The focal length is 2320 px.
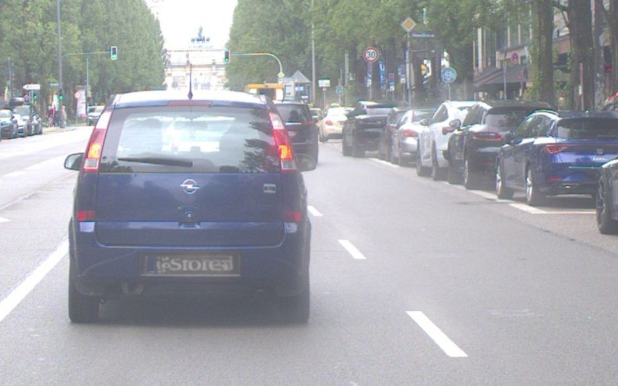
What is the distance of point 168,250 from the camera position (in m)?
15.0

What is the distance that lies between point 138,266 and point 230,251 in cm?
61

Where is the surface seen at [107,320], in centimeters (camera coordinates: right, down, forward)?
(-133, 84, 1532)

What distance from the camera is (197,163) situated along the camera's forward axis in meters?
15.4

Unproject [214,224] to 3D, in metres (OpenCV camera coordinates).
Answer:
(-0.61, 0.20, 14.97)

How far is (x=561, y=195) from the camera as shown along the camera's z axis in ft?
114

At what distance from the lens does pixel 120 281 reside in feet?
49.5

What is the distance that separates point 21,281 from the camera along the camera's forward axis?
19.9m

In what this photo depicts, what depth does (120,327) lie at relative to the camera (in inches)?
627

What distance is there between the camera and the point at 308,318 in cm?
1536

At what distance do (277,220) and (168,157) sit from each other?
84 cm

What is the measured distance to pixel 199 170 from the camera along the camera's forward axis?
1511 cm

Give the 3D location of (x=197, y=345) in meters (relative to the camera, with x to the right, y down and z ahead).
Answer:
(-0.72, 0.98, 15.00)

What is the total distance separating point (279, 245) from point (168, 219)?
0.74 m

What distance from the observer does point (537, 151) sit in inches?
1424
